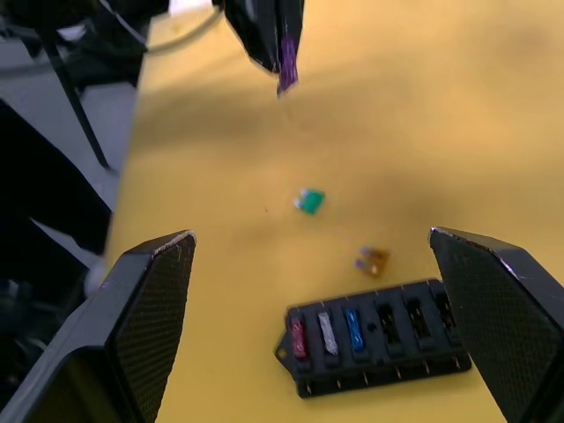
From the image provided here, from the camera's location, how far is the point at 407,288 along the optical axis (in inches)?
7.01

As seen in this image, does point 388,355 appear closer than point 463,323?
No

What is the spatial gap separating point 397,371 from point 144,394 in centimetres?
14.1

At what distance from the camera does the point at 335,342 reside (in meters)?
0.169

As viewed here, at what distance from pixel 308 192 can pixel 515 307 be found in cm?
19.2

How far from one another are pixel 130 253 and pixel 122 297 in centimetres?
1.5

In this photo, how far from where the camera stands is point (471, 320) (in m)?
0.083

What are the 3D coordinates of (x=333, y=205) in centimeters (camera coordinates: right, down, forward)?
(3.7, -0.2, 24.4)

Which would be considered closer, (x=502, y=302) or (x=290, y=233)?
(x=502, y=302)

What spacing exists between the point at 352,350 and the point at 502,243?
0.108 meters

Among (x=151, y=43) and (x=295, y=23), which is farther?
(x=151, y=43)

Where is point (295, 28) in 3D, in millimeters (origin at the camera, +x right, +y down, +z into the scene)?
(6, -73, 138)

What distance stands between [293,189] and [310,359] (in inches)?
4.96

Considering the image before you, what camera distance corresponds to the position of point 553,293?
0.063 m

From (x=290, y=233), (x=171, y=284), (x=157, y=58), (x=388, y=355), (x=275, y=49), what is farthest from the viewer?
(x=157, y=58)

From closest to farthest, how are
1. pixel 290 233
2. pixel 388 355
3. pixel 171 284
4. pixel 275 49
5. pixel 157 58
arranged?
pixel 171 284
pixel 275 49
pixel 388 355
pixel 290 233
pixel 157 58

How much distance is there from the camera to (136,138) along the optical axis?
33.2 cm

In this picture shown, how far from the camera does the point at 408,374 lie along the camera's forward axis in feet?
0.559

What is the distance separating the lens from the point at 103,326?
5.8 cm

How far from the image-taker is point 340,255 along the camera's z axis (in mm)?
223

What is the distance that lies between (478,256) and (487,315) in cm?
1.3

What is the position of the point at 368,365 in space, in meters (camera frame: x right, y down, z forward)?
(0.042, 0.074, 0.163)

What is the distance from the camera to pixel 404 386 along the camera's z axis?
17.9 cm
